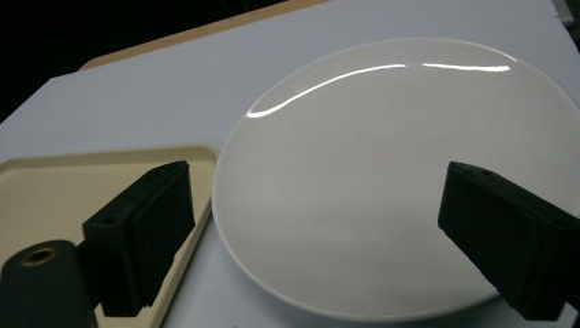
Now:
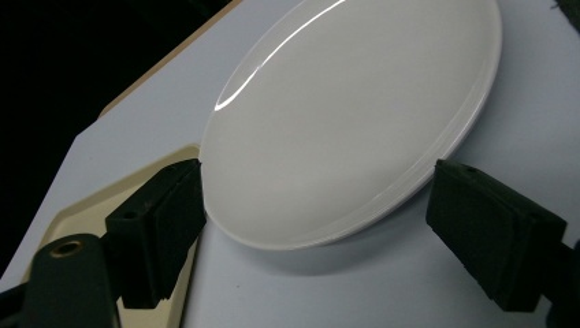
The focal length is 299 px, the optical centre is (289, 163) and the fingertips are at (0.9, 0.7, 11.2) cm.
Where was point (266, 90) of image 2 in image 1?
[307, 116]
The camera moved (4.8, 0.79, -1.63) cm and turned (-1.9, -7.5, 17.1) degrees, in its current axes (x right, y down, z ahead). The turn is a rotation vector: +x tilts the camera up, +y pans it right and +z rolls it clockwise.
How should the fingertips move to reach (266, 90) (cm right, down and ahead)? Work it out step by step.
In image 1: (307, 116)
Lens distortion: small
Without the rotation = (307, 116) rotated by (1.9, 7.5, -17.1) degrees = (330, 96)
Disparity in x = 330 − 266 = 64 px
Pixels from centre = 330 − 289 = 41 px
Depth = (focal length × move right − pixels from centre × move ahead) / disparity = (299 × 4.8 − 41 × (-1.63)) / 64 = (1435.2 − (-66.83)) / 64 = 1502.03 / 64 = 23.5 cm
Right of the camera = (x − centre x) × depth / focal length = (266 − 289) × 23.5 / 299 = -1.8 cm
Down from the camera = (y − centre y) × depth / focal length = (90 − 163) × 23.5 / 299 = -5.7 cm
Offset = (right, down, depth) − fingertips = (-1.8, -5.7, 23.5) − (0.9, 0.7, 11.2) = (-2.7, -6.4, 12.3) cm
Between the fingers? no
